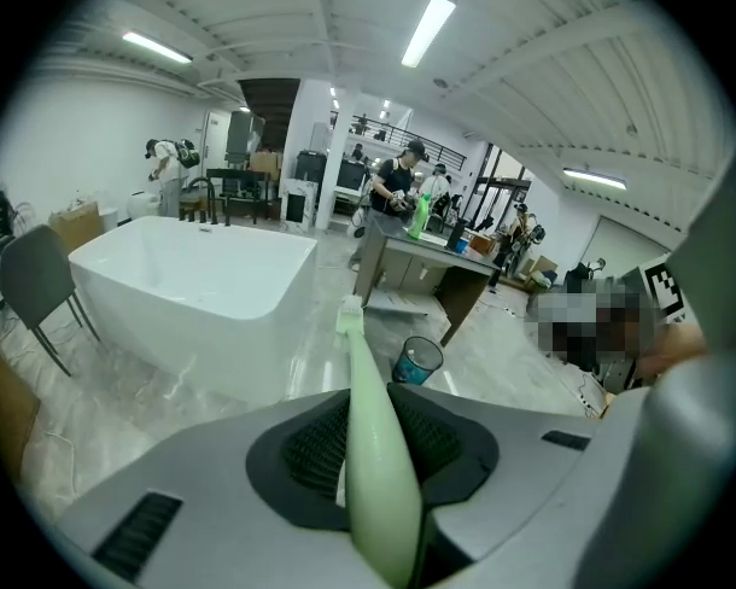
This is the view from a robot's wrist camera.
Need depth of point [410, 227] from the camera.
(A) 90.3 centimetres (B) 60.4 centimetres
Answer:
(A)
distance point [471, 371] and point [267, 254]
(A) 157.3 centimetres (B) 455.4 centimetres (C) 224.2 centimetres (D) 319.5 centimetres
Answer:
(A)
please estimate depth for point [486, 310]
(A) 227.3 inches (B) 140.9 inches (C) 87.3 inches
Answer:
(C)
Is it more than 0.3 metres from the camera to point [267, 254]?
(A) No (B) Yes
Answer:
(B)
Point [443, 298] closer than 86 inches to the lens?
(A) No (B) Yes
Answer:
(B)
